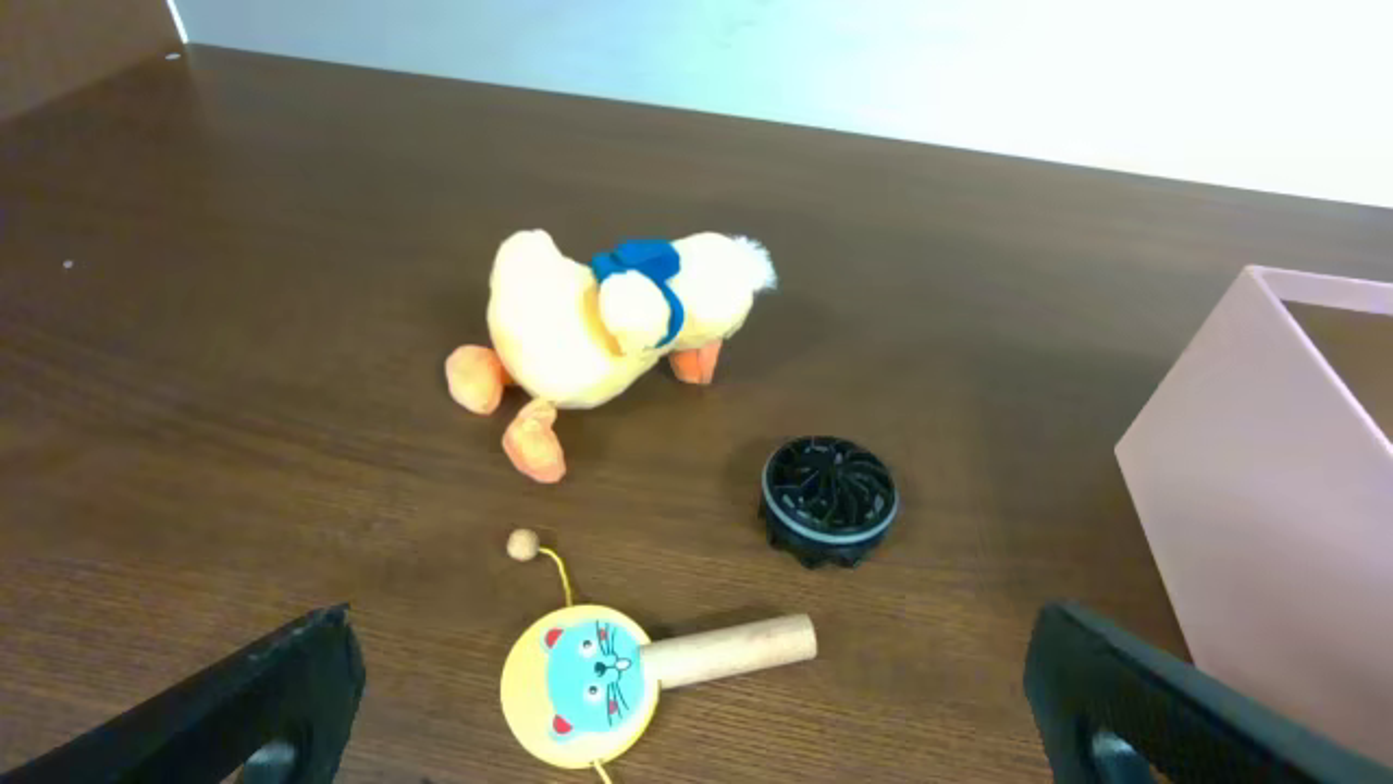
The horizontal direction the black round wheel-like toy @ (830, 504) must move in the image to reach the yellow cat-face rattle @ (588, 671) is left.
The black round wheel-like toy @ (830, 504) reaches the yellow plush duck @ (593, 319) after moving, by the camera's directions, 3.6 inches to the left, 2.8 inches up and 0.6 inches forward.
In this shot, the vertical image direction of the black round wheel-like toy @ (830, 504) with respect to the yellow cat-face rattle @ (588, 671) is up.
